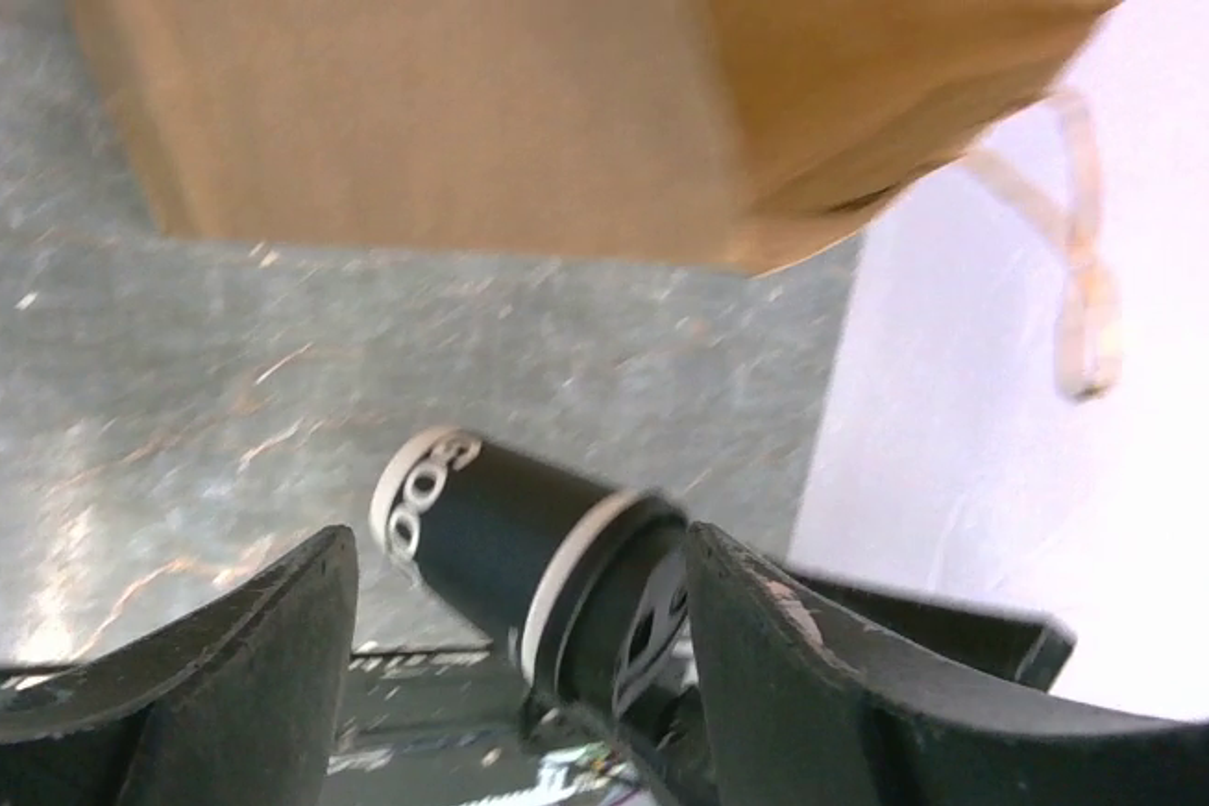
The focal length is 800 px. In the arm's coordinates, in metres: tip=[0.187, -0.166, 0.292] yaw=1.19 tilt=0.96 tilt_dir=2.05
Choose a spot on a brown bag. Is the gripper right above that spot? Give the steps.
Brown bag: pixel (664, 130)
Going straight down, the gripper lands at: (81, 391)
Gap right in the picture ≈ 0.031 m
Gap up in the picture ≈ 0.076 m
Picture right, in the arm's axes = (cos(yaw), sin(yaw)) = (cos(1.19), sin(1.19)) = (0.372, 0.928)
Picture up, in the arm's axes = (-sin(yaw), cos(yaw)) = (-0.928, 0.372)
Move = gap right · picture right + gap up · picture up = 0.031 · (0.372, 0.928) + 0.076 · (-0.928, 0.372) = (-0.059, 0.057) m
Target = tip + move = (0.187, -0.166) + (-0.059, 0.057) = (0.128, -0.109) m
Length of the move = √((-0.059)² + 0.057²) = 0.082 m
Lined up (within 0.02 m)? 0.082 ≥ 0.02, so no
